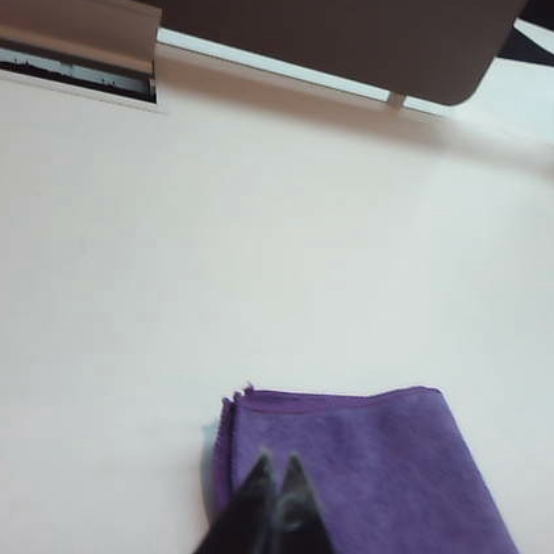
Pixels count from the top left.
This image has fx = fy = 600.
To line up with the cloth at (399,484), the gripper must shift right.
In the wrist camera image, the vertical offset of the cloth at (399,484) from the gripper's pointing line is 202 mm down.
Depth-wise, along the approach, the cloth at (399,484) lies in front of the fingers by 162 mm.
